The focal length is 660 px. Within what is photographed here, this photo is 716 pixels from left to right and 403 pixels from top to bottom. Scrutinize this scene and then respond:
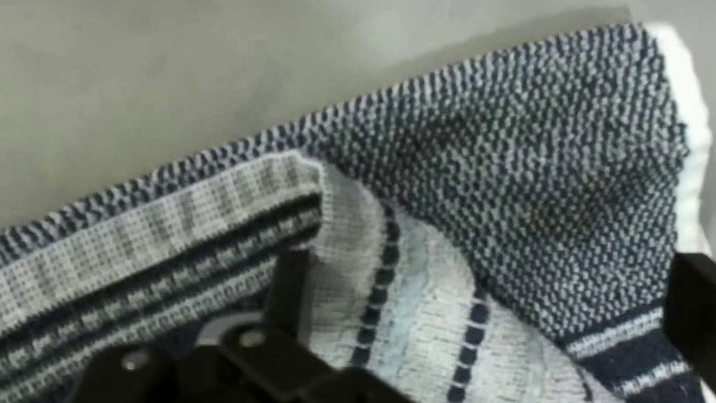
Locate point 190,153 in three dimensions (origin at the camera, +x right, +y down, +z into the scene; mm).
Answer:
(-47, -14, 184)

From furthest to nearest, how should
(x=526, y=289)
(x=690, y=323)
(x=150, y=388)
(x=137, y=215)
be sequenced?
(x=526, y=289), (x=137, y=215), (x=690, y=323), (x=150, y=388)

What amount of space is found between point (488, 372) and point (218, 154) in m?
0.09

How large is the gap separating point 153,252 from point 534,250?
0.359 feet

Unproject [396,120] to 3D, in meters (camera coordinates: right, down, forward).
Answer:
(0.011, -0.023, 0.181)

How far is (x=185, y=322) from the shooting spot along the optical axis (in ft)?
0.58

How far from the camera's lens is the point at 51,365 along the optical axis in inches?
6.56

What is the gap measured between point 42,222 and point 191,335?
1.88 inches

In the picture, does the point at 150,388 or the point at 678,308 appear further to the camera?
the point at 678,308

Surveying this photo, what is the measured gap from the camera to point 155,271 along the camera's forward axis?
0.558 ft

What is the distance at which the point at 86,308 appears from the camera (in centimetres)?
16.7

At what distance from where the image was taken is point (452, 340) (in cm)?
17.7

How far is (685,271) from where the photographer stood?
0.15 meters

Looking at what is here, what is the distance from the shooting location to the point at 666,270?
8.11 inches

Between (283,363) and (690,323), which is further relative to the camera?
(690,323)

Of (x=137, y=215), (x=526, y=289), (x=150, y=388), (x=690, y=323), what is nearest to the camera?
(x=150, y=388)

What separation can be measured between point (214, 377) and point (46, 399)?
80 mm

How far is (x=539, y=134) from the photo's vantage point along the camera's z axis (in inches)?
7.39

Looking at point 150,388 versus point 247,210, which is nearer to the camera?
point 150,388

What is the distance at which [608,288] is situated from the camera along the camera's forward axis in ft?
0.67

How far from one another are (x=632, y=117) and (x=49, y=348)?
16.9cm

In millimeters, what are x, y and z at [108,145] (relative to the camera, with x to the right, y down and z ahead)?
(-68, -15, 179)
